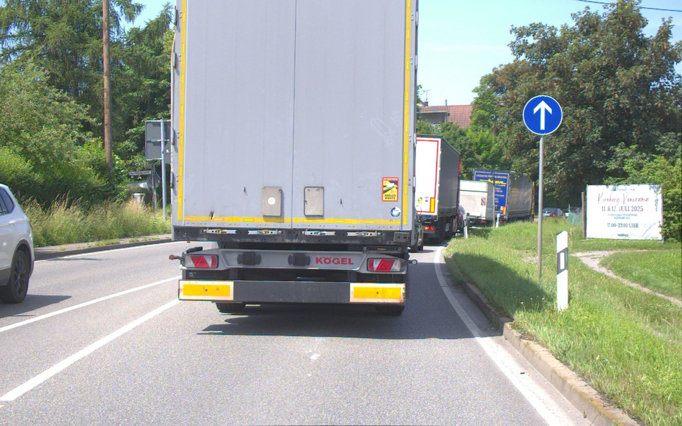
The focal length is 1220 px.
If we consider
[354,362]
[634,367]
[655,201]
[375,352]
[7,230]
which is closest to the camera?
[634,367]

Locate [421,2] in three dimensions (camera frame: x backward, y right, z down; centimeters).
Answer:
(-1260, 86, -212)

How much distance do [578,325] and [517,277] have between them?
19.2 ft

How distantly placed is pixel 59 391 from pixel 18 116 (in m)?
25.9

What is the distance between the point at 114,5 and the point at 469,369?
33.4 metres

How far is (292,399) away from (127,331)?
4669 millimetres

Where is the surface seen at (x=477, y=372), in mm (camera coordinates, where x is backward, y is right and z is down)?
(-10554, 1205, 1416)

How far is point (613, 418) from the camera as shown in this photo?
304 inches

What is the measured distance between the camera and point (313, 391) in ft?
30.9

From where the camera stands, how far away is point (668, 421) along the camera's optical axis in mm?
7283

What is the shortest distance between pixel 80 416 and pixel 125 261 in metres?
17.9

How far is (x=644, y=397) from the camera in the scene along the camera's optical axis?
836cm

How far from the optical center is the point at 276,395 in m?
9.27

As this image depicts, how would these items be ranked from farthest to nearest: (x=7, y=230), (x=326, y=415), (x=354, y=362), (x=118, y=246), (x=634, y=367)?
(x=118, y=246), (x=7, y=230), (x=354, y=362), (x=634, y=367), (x=326, y=415)

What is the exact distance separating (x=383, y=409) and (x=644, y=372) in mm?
2203

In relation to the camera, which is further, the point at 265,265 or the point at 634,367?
the point at 265,265

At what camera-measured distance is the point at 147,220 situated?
38.9m

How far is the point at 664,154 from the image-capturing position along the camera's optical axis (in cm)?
4263

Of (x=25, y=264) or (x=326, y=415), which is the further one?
(x=25, y=264)

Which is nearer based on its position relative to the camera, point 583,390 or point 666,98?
point 583,390

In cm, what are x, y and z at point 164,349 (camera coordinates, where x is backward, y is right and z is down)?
(-1239, -177, 143)

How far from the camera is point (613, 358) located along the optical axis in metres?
10.2

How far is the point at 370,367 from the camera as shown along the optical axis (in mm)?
10809
